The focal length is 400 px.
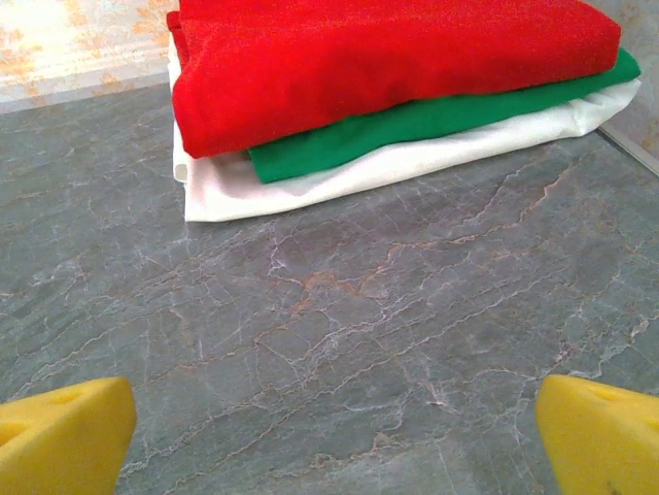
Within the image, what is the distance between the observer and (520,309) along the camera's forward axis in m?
0.183

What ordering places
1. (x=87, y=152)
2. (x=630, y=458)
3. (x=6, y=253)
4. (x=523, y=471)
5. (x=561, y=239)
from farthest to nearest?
1. (x=87, y=152)
2. (x=6, y=253)
3. (x=561, y=239)
4. (x=523, y=471)
5. (x=630, y=458)

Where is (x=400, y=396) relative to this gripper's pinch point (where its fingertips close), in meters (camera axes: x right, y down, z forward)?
(0.026, 0.026, 0.068)

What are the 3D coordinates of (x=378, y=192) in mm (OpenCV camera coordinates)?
(27, -31, 242)

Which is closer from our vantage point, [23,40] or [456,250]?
[456,250]

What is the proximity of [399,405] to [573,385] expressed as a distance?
0.088 m

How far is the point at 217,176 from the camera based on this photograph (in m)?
0.241

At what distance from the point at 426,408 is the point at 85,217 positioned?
22.9 centimetres

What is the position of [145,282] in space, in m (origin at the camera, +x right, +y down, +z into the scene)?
(-0.100, 0.020, 0.212)

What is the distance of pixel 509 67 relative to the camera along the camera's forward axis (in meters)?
0.226

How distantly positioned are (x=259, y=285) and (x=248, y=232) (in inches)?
1.53

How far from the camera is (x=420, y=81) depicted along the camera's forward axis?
22.2 centimetres

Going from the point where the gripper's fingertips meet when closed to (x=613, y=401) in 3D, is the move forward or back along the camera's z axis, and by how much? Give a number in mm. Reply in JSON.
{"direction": "back", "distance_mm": 18}

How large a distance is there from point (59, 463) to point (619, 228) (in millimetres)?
246

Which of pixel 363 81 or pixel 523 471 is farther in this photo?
pixel 363 81

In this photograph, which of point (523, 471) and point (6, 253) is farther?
point (6, 253)

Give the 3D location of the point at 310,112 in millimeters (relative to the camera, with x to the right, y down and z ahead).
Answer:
(-13, -72, 220)

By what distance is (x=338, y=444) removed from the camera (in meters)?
0.152

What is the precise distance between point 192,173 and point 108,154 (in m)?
0.103

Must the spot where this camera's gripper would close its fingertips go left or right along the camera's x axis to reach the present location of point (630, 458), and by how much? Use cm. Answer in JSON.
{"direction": "right", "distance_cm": 4.9}

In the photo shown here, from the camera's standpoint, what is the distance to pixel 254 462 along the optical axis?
0.150m

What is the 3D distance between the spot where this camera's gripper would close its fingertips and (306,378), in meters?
0.080

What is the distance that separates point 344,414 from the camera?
0.521 ft

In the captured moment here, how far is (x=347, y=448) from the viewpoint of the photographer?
15.0 cm

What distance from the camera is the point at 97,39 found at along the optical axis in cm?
36.4

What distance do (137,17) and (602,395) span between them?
1.416 feet

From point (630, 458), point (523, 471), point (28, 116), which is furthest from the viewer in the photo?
point (28, 116)
